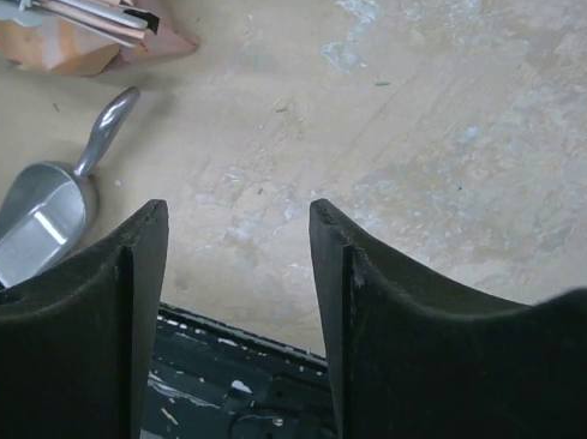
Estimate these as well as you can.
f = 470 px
(1) Relative to where the hand is now, is the scoop left or right?
1. right
2. left
Solution: 2. left
(2) Is the gripper going to be short of the scoop even after moving 74 mm in the direction it points?
1. Yes
2. No
Solution: 1. Yes
